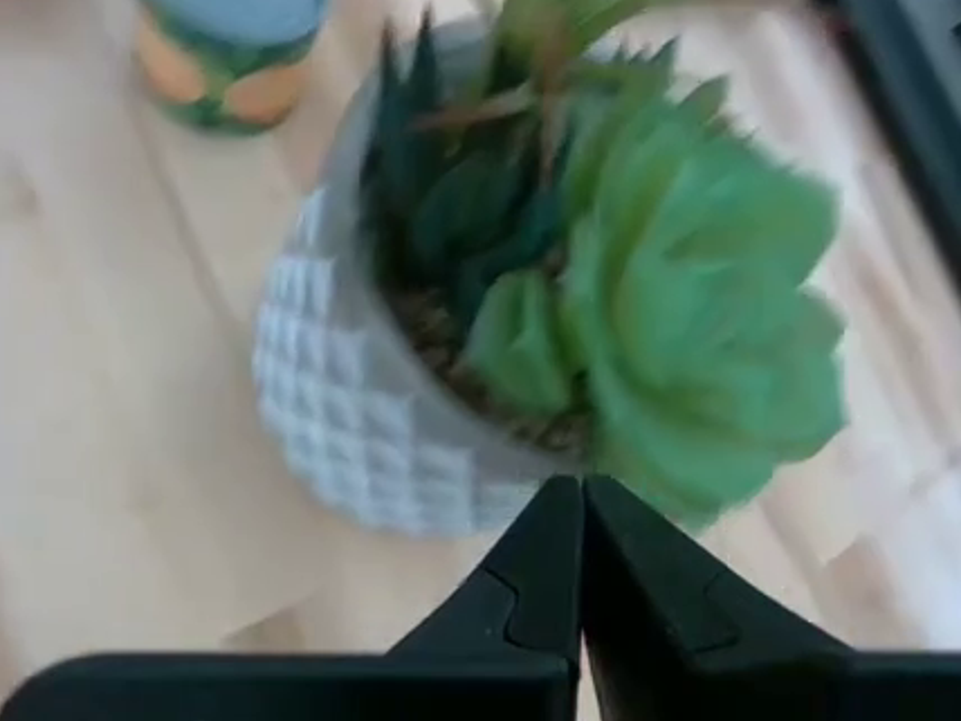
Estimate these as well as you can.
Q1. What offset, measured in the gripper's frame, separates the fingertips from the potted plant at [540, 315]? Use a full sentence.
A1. The TCP reaches the potted plant at [540, 315] after a tool-frame translation of 0.5 cm to the left, 1.9 cm up and 4.0 cm forward.

